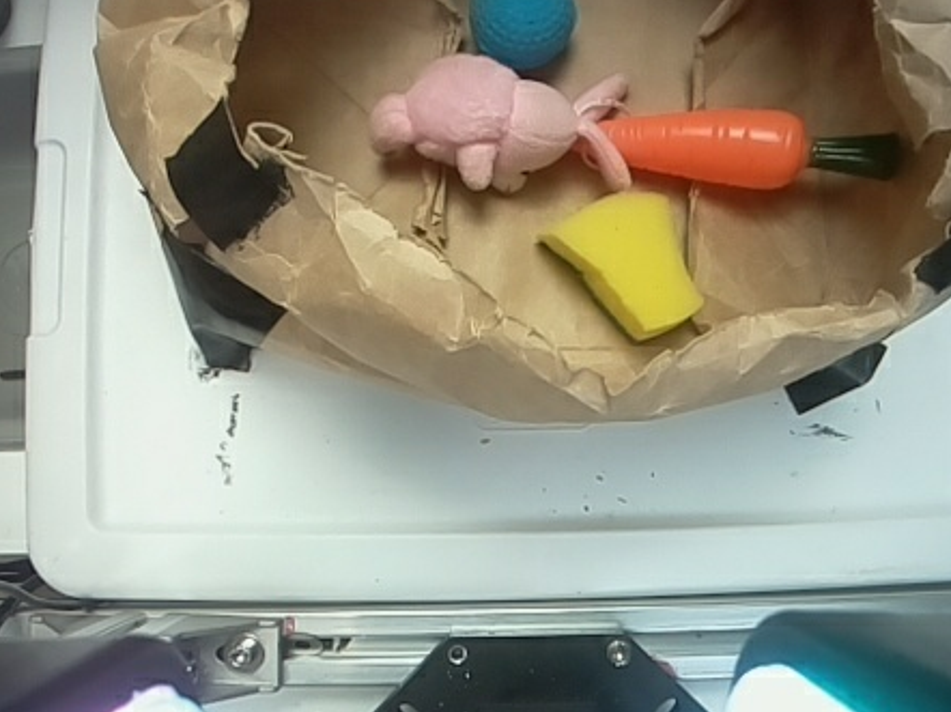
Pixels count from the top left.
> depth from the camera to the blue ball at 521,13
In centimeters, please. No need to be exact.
26 cm from the camera.
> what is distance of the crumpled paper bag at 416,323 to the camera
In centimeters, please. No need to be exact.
The camera is 17 cm from the crumpled paper bag at 416,323.
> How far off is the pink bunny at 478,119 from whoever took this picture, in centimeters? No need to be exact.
Looks like 25 cm.
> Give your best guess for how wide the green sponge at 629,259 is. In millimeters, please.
Best guess: 57 mm.
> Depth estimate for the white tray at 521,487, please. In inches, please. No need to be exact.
Estimated at 11 in.
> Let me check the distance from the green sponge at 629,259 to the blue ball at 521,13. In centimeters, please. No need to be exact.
Roughly 10 cm.
